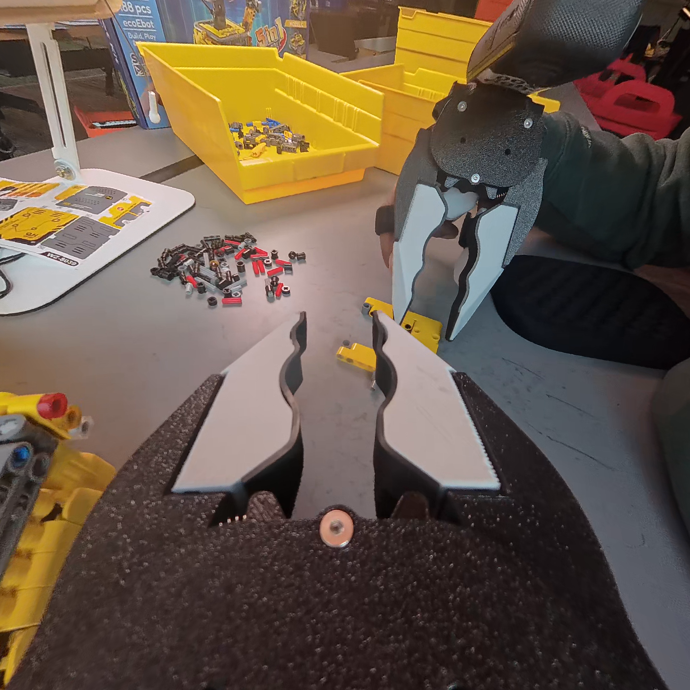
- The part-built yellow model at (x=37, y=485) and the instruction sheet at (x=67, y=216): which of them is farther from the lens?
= instruction sheet
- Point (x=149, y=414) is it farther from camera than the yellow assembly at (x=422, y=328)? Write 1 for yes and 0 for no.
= 0
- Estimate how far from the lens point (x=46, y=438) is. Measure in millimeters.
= 87
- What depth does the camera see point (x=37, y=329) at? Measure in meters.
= 0.212
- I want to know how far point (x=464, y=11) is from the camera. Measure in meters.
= 3.506
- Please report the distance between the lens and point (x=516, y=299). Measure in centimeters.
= 26.8
